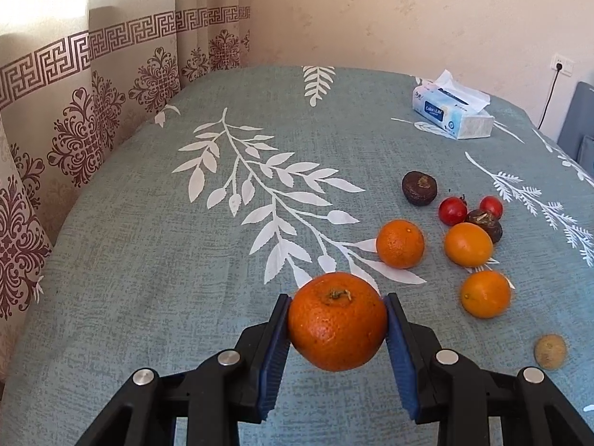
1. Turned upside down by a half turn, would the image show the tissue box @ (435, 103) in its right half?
no
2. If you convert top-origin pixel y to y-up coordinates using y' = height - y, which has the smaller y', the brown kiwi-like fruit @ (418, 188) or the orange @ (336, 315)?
the orange
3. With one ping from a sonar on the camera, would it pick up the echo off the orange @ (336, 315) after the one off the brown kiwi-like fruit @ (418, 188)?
no
